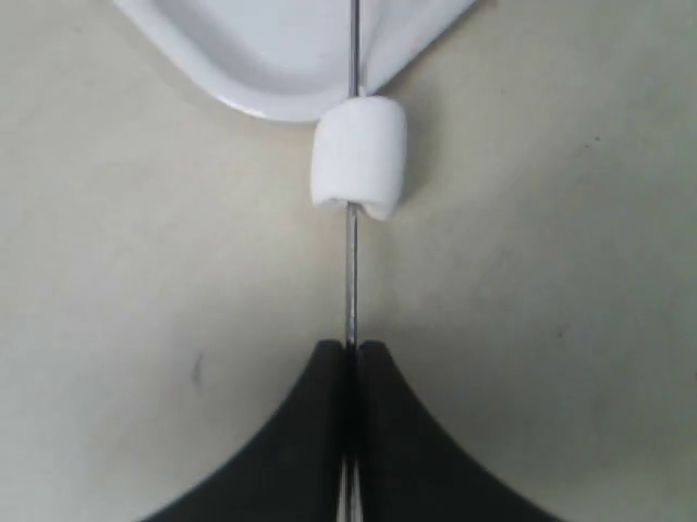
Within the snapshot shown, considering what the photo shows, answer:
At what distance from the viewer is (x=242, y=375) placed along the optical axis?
5.12 inches

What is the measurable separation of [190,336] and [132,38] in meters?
0.078

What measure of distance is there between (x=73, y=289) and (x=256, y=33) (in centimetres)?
8.0

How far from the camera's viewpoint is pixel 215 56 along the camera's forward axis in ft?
0.444

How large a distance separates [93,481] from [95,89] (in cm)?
9.5

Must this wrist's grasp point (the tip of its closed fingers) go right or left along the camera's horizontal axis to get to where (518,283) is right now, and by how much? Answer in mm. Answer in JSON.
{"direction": "right", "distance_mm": 43}

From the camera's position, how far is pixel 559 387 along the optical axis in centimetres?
13.7

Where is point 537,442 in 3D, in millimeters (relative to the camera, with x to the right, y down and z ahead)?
(47, 51, 134)

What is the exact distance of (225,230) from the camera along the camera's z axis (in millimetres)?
134

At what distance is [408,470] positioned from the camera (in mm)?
70

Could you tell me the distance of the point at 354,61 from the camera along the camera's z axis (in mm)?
137

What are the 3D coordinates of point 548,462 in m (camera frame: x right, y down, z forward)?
(0.050, 0.056, 0.134)

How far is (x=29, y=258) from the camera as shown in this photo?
0.428ft

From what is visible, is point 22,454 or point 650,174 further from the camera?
point 650,174

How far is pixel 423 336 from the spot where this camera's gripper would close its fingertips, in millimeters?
24

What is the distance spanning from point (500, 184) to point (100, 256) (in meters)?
0.103

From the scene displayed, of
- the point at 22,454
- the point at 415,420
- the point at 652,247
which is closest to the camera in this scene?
the point at 415,420

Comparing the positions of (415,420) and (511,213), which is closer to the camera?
(415,420)

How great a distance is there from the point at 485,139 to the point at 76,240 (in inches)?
4.23

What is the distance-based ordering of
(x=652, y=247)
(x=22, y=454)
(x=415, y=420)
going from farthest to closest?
(x=652, y=247), (x=22, y=454), (x=415, y=420)

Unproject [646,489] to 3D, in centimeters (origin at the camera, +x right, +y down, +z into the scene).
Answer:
(7.5, 6.3, 13.5)

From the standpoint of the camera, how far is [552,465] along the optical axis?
0.439 feet

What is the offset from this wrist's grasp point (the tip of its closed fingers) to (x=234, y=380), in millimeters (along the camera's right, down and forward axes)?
(-29, 3, 10)

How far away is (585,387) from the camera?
0.138 metres

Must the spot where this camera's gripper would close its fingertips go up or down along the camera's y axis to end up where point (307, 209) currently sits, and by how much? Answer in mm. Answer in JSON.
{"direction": "up", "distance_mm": 39}
